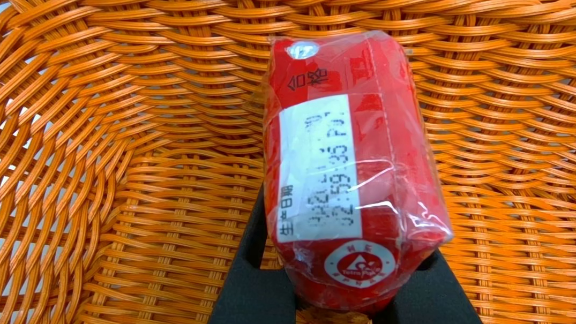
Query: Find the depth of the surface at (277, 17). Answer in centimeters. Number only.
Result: 13.1
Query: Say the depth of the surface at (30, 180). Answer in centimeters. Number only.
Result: 13.4
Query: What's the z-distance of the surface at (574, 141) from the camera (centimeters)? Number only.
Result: 14.6
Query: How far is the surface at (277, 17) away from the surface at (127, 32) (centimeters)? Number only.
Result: 6.1
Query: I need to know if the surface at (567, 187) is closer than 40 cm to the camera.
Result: yes
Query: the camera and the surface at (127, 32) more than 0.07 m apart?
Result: yes
